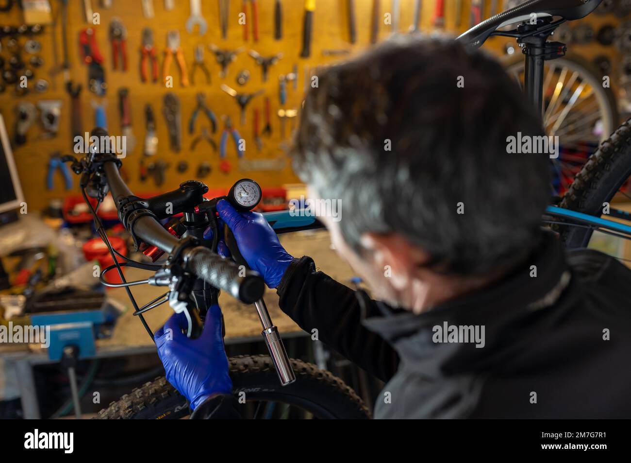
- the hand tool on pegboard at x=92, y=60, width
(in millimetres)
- About 69 millimetres across.
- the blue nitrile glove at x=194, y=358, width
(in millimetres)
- About 89 millimetres across.
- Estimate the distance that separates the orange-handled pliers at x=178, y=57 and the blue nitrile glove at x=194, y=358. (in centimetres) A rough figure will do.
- Estimated: 179 centimetres.
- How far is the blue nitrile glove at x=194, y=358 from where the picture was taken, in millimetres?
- That's 982 millimetres.
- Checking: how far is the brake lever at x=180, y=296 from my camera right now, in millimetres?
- That's 876 millimetres.
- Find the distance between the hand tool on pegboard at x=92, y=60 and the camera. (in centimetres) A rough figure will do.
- Close to 249 centimetres.
